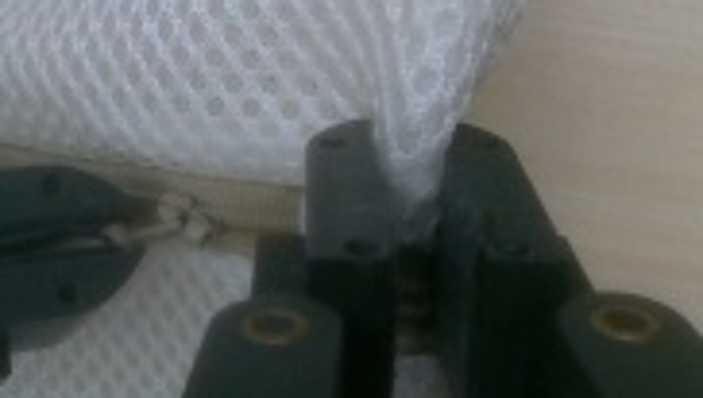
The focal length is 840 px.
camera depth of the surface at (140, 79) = 11.7 cm
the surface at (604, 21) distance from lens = 16.5 cm
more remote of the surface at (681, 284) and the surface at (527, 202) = The surface at (681, 284)
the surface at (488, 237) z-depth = 8.1 cm
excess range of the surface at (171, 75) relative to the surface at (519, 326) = 3.6 cm
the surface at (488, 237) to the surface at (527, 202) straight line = 0.9 cm
